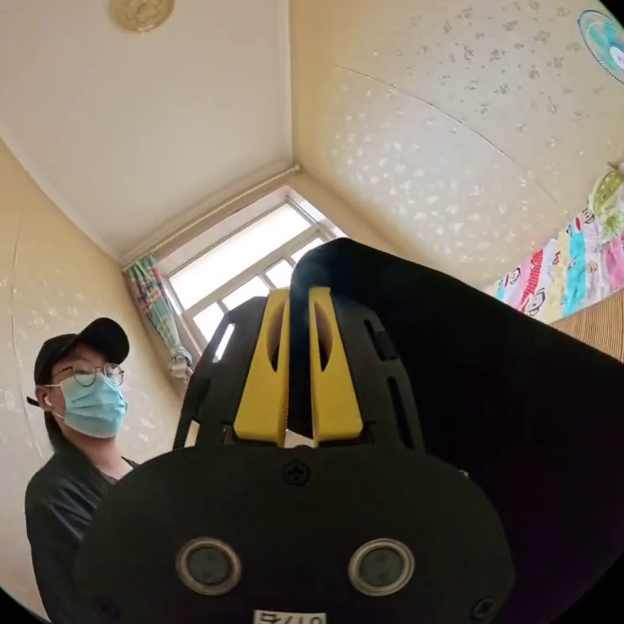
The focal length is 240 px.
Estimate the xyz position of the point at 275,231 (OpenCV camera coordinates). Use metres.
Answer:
(-0.405, -0.891, 2.497)

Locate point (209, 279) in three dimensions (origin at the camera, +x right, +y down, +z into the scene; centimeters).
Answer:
(-107.3, -33.4, 231.0)

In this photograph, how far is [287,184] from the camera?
2.437 metres

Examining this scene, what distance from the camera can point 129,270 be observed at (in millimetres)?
1854

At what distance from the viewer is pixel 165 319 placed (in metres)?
1.824

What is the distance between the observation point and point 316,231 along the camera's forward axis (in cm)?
247.2

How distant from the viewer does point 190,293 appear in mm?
2258

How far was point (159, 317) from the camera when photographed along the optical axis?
1810 mm

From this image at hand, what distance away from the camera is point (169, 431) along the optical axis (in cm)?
131.4

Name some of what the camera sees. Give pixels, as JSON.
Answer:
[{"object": "person", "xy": [73, 460]}, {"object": "black pants", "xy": [497, 418]}]

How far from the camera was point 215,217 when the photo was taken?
2.211 metres
